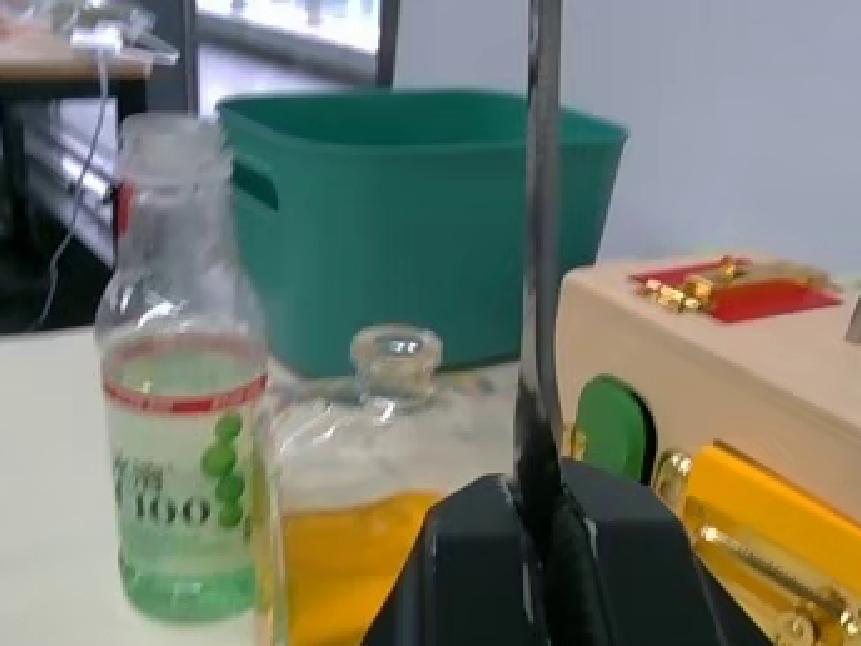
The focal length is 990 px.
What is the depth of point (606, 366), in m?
0.418
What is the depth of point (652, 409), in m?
0.396
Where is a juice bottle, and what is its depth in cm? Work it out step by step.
Pixel: (181, 446)
Endpoints: (160, 112), (211, 621)
Apparent span = sqrt((211 - 160)**2 + (621 - 112)**2) = 512 px
Physical span ~ 19.9 cm
Depth = focal length * physical span / apparent span = 990 * 19.9 / 512 = 38.5 cm
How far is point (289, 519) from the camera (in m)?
0.326
